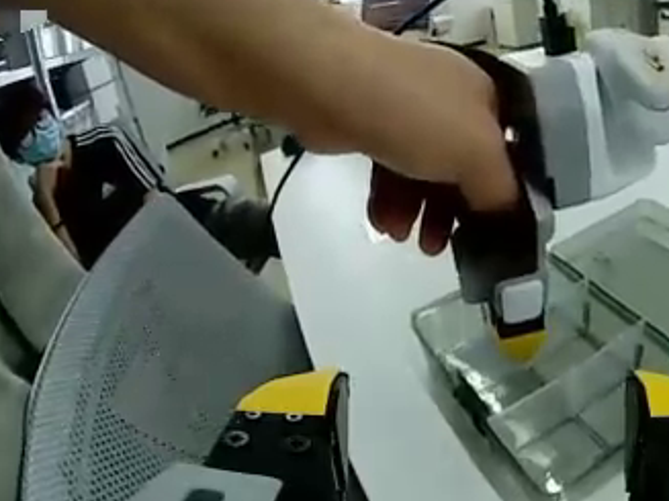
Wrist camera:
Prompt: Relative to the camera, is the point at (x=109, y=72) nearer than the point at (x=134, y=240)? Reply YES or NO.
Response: NO

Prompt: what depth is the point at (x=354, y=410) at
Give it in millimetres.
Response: 300 millimeters

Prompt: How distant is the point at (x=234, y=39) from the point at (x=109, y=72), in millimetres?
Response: 3888 millimeters

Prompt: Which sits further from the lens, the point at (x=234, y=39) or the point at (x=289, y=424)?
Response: The point at (x=234, y=39)

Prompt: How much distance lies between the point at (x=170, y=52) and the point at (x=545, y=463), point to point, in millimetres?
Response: 275 millimeters

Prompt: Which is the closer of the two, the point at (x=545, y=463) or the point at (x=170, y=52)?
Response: The point at (x=170, y=52)

